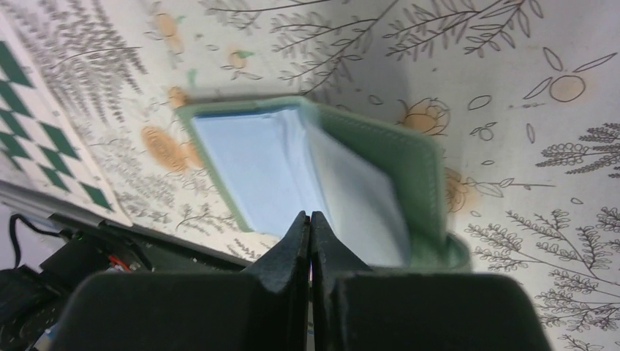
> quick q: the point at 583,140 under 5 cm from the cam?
No.
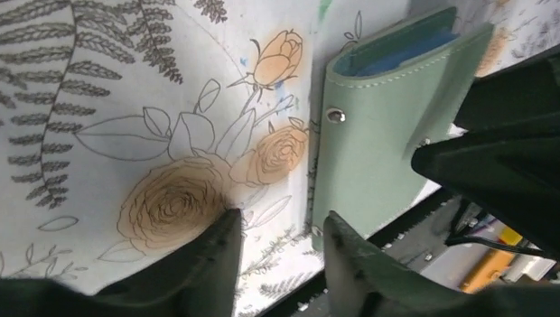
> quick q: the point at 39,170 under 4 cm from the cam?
No.
